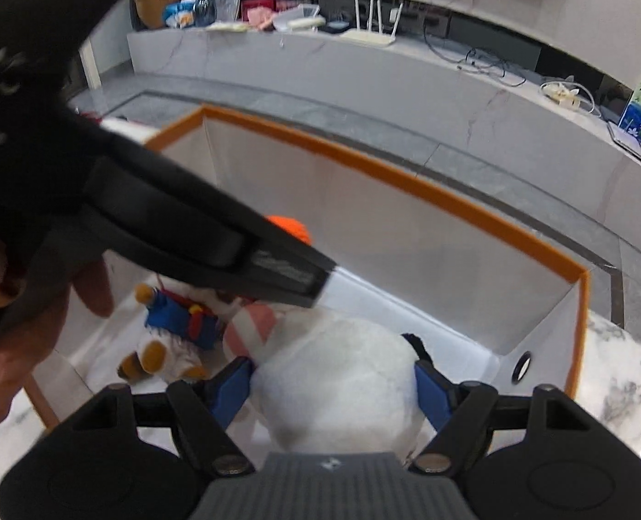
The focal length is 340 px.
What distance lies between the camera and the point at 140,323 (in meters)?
0.244

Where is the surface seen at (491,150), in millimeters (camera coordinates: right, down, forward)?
(617, -418, 1134)

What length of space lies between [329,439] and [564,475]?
0.076 metres

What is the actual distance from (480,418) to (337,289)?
20.6 cm

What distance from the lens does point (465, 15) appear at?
1.060 metres

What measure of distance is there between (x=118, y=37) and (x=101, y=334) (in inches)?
101.93

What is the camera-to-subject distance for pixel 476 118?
3.577 ft

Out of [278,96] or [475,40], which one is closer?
[475,40]

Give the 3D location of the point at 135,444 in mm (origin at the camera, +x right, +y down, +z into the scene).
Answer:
(-39, 37, 58)

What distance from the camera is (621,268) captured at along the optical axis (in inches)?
34.74

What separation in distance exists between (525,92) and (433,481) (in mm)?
1304

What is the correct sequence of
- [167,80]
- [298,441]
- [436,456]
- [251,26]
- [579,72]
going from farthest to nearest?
1. [167,80]
2. [251,26]
3. [579,72]
4. [298,441]
5. [436,456]

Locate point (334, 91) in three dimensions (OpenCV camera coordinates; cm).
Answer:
(5.1, -70.7, 134.3)

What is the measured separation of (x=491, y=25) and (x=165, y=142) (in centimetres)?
139.6

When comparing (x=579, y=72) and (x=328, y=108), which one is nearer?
(x=579, y=72)

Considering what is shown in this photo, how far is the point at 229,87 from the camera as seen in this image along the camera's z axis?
161.5 cm

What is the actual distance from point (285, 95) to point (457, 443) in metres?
1.662

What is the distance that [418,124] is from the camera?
124.5 centimetres

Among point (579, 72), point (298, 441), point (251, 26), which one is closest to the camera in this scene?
point (298, 441)

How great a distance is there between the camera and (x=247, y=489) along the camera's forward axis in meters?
0.048

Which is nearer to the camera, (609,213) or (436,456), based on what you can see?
(436,456)

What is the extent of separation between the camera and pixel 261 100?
4.917 feet

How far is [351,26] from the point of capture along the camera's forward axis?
4.155ft
